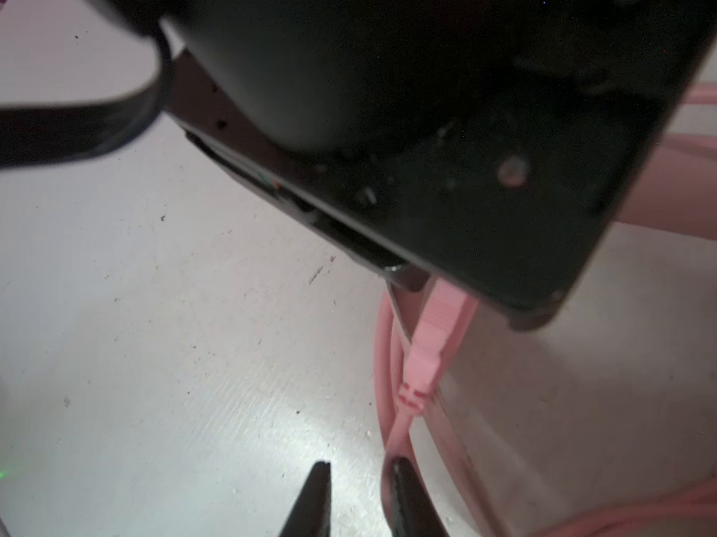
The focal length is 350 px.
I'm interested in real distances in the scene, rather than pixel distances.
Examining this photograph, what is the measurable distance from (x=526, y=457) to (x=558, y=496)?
16 millimetres

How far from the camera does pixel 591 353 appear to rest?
0.14 metres

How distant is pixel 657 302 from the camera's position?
133 mm

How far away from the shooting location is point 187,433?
0.18 metres

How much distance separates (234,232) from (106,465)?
137mm

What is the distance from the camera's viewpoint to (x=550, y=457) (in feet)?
0.43

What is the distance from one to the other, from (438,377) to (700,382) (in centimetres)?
11.1

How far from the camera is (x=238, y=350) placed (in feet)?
0.59

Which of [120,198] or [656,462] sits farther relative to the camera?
[120,198]

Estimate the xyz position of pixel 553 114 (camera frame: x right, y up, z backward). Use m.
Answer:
(0.029, 0.021, -0.052)

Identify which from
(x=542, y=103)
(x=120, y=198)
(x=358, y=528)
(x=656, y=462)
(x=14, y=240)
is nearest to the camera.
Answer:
(x=542, y=103)

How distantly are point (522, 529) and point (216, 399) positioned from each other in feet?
0.48

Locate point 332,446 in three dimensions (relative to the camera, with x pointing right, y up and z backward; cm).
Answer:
(-1.2, -7.6, -15.7)

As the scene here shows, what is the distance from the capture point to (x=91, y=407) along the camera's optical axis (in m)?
0.20

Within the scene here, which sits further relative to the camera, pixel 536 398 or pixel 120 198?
pixel 120 198

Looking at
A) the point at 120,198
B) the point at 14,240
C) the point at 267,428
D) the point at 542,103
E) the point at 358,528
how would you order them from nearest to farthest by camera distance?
the point at 542,103
the point at 358,528
the point at 267,428
the point at 120,198
the point at 14,240

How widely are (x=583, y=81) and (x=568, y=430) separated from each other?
126 millimetres

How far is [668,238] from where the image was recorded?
0.14 meters

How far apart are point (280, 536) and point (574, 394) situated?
12.0 cm

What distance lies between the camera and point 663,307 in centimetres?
13.2

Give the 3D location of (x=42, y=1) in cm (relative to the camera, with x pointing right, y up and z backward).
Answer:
(-25.8, 20.5, -29.6)

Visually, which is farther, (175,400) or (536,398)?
(175,400)

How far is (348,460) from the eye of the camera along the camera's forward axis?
0.15m
